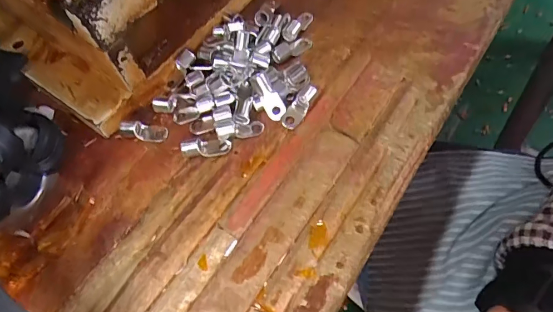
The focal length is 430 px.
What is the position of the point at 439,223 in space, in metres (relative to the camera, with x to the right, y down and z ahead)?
(0.172, 0.071, 0.452)

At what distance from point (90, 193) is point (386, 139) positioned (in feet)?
0.64

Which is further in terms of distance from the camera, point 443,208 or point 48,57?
point 443,208

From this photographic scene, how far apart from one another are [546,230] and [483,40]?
0.437 feet

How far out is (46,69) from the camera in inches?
12.74

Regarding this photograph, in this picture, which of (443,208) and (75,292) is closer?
(75,292)

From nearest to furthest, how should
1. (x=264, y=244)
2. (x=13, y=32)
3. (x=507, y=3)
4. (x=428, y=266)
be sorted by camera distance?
(x=264, y=244), (x=507, y=3), (x=13, y=32), (x=428, y=266)

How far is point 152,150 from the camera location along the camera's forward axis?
11.44 inches

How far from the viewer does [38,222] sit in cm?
27.4

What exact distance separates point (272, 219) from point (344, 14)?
17.7cm

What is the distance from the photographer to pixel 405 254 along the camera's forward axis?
1.555 feet

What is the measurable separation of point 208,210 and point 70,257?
0.09 meters

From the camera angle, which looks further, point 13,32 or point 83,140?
point 13,32

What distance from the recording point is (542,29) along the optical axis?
43.93 inches

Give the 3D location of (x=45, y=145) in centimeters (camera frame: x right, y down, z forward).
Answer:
(-14.2, -0.7, 26.3)

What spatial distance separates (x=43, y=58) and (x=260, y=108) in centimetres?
18.1

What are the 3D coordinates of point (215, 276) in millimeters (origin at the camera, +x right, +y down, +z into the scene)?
(-34, 67, 239)

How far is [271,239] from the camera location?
9.63 inches

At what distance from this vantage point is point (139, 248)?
0.844 feet

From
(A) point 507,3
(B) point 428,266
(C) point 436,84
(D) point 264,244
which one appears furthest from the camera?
(B) point 428,266

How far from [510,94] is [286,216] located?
1.00 metres

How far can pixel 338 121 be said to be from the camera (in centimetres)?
28.0

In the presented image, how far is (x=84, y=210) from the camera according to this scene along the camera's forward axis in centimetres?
27.4
